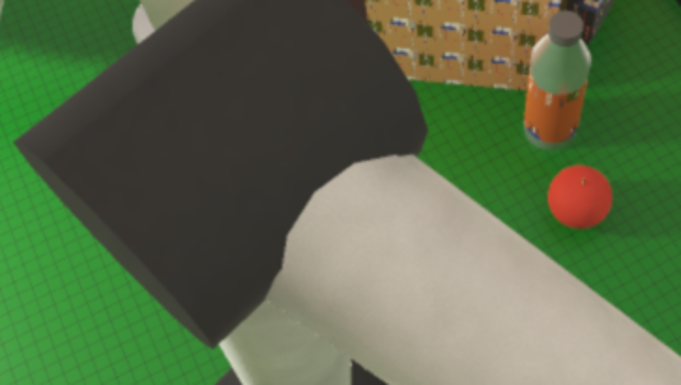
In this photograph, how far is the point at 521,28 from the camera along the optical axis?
0.926m

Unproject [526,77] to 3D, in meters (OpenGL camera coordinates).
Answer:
(0.193, 0.119, -0.997)

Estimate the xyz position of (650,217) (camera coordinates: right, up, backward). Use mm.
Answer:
(304, -25, -938)

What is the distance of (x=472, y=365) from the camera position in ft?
1.073

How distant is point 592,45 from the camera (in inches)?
40.79

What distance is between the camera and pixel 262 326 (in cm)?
43.3

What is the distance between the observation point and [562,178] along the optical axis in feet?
2.996

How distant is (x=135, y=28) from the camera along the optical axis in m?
1.066

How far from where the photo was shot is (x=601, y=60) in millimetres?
1026

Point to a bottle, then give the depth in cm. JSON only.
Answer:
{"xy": [556, 83], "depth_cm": 87.6}

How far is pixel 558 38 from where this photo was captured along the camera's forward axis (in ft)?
2.747
